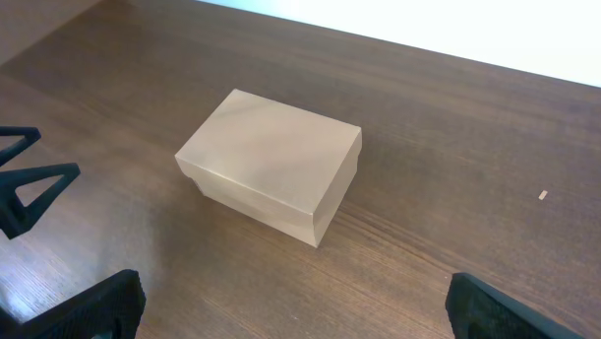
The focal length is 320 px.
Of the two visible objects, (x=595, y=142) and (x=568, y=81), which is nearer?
(x=595, y=142)

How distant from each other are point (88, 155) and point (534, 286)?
690 mm

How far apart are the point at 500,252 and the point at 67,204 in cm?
62.7

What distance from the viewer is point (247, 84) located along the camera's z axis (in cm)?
62.2

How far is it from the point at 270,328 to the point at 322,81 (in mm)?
432

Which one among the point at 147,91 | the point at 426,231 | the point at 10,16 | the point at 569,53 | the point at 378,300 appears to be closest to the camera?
the point at 378,300

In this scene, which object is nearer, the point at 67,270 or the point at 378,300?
the point at 378,300

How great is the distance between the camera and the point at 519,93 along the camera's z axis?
54.2 cm

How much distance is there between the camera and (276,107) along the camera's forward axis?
429mm

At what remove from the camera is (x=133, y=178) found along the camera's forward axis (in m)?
0.514

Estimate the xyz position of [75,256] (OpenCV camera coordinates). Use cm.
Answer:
(-32.0, 12.3, 44.4)

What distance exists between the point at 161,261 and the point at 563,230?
52.2 centimetres

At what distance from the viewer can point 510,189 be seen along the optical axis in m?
0.442

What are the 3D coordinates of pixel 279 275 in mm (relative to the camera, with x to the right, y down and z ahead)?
(-26, 134, 404)

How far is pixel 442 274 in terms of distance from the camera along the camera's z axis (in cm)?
38.6

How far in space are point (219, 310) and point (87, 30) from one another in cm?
81.8

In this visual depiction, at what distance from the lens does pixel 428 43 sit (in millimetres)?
627

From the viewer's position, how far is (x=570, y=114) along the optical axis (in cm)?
50.6

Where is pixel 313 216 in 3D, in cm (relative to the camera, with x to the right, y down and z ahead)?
(1.3, 4.9, 33.6)

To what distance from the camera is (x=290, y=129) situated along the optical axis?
1.325ft

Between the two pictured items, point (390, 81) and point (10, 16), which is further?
point (10, 16)

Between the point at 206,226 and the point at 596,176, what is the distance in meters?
0.547

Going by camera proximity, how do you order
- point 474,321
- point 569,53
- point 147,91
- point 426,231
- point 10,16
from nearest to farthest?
point 474,321, point 426,231, point 569,53, point 147,91, point 10,16
